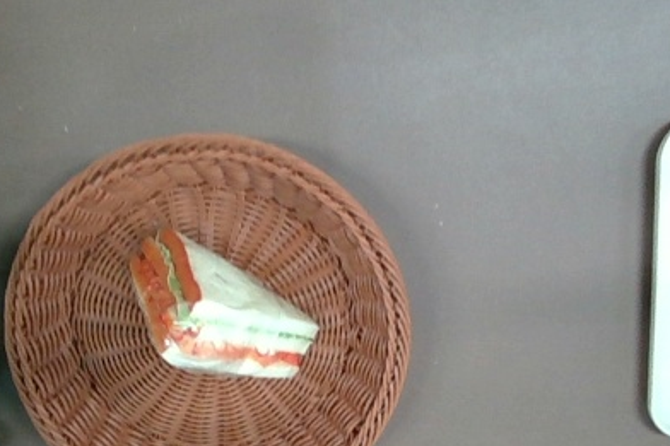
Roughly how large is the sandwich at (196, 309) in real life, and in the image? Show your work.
Real size ~ 14.4 cm
Edges: (130, 267), (294, 373)
Size in pixels = sqrt((294 - 130)**2 + (373 - 267)**2) = 195 px
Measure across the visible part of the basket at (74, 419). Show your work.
Real size ~ 28.9 cm
Edges: (5, 328), (409, 328)
Size in pixels = 409 - 5 = 404 px
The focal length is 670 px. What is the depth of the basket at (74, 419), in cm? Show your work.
Depth = focal length * real size / size in pixels = 670 * 28.9 / 404 = 47.9 cm
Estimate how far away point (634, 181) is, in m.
0.506
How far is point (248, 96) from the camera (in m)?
0.486
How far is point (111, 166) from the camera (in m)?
0.445
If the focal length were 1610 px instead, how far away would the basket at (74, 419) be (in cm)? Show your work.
Depth = focal length * real size / size in pixels = 1610 * 28.9 / 404 = 115.2 cm
